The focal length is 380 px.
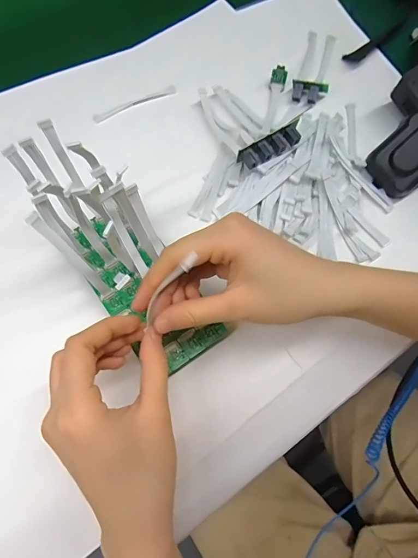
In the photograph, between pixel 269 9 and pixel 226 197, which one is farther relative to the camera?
pixel 269 9

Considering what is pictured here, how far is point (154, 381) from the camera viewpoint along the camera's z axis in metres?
0.234

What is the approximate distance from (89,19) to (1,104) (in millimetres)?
1828

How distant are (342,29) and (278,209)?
261 millimetres

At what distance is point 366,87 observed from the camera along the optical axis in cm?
40.5

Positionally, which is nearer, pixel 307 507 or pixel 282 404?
pixel 282 404

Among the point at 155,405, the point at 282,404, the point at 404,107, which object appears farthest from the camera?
the point at 404,107

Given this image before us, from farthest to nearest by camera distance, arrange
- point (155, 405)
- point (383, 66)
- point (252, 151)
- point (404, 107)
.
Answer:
1. point (383, 66)
2. point (404, 107)
3. point (252, 151)
4. point (155, 405)

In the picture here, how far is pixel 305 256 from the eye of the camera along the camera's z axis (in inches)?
9.75

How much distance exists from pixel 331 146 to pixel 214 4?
236 millimetres

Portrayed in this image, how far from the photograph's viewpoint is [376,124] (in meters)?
0.389

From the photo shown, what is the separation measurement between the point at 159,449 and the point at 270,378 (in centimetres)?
11.9

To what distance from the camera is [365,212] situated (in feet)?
1.154

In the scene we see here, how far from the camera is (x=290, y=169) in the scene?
35.5 cm

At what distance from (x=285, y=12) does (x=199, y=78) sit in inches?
5.73

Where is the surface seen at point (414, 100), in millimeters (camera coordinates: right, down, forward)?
(193, -168, 356)

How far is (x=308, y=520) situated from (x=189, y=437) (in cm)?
24.4

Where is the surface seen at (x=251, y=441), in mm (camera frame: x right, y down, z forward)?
(34, 130, 303)

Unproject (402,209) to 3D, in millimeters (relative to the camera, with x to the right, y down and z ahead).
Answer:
(181, -64, 354)

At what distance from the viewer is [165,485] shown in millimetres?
220

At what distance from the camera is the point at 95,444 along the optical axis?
19.9 cm

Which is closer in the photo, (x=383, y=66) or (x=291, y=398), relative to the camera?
(x=291, y=398)

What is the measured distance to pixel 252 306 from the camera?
233 millimetres
